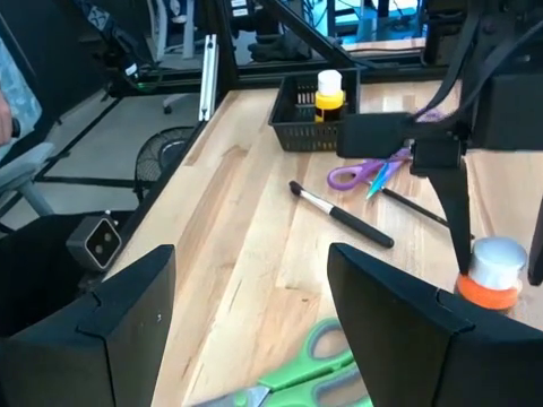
For the basket located at column 307, row 136 to end up where the bottle located at column 329, row 95 is, the camera-frame move is 20 millimetres right, 43 millimetres up and 33 millimetres back.
The sideways direction that takes the gripper toward the purple scissors located at column 361, row 171 is right.
Toward the purple scissors located at column 361, row 171, the bottle located at column 329, row 95 must move in the image in this vertical direction: down.
